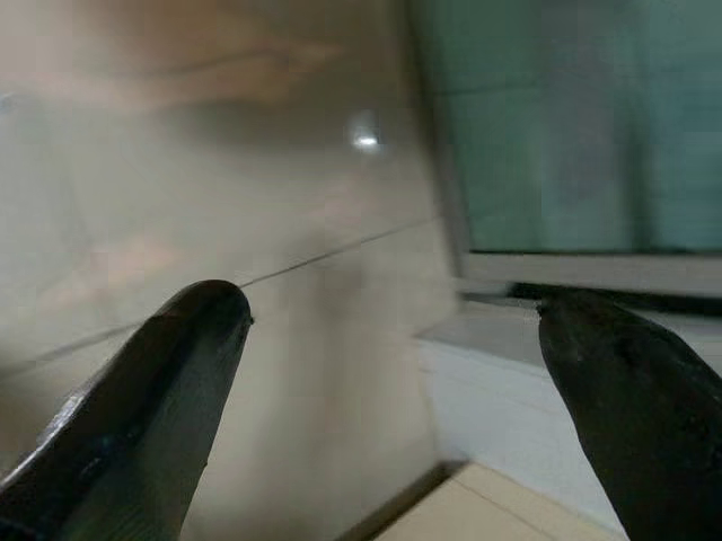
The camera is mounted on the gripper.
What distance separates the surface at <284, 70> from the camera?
The camera sees the surface at <284, 70> at a depth of 78.6 cm.
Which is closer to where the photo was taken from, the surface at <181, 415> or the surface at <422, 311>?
Measured from the camera, the closer of the surface at <181, 415> and the surface at <422, 311> is the surface at <181, 415>.
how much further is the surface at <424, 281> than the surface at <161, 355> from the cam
The range offset of the surface at <424, 281> beyond the surface at <161, 355> is 83.0 cm.
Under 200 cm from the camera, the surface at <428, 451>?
Yes.
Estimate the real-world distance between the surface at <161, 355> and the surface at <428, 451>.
A string stretched from the surface at <161, 355> to the surface at <428, 451> would measure 96.0 cm.
